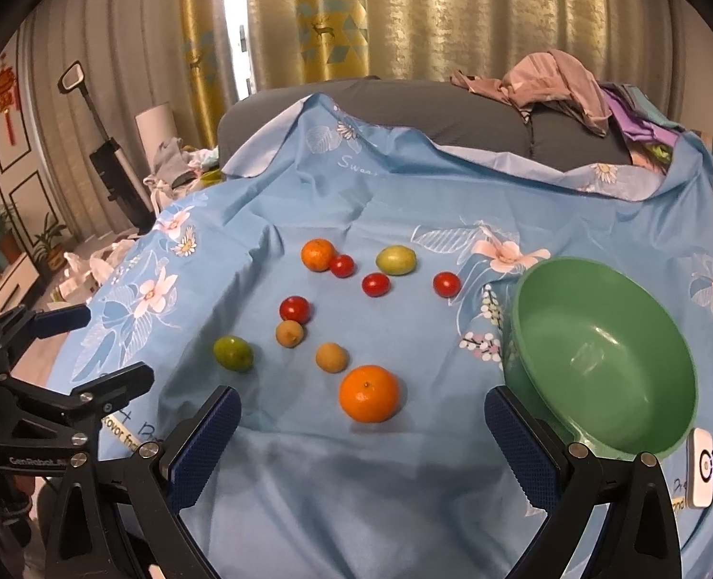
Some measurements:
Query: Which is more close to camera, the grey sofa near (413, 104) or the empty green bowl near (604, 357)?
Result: empty green bowl
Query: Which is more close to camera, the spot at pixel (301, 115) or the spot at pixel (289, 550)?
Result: spot at pixel (289, 550)
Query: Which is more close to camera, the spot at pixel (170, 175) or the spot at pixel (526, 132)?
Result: spot at pixel (526, 132)
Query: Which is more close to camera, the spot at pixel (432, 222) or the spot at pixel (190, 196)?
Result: spot at pixel (432, 222)
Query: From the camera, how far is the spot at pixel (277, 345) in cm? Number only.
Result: 28.0
